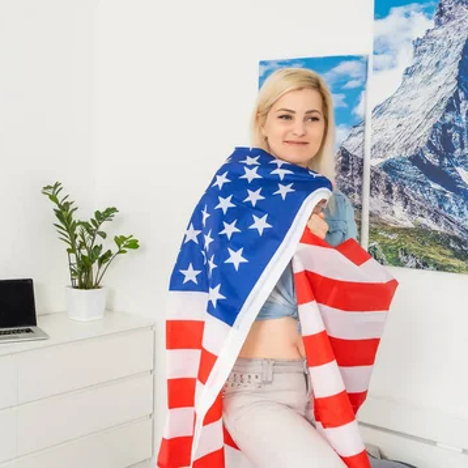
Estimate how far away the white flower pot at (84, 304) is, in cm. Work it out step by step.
Edges: (66, 304), (106, 304)
True span: about 19.3 cm
Span in pixels = 106 - 66 = 40 px
Focal length: about 660 px
Depth = focal length * true span / span in pixels = 660 * 19.3 / 40 = 318.4 cm
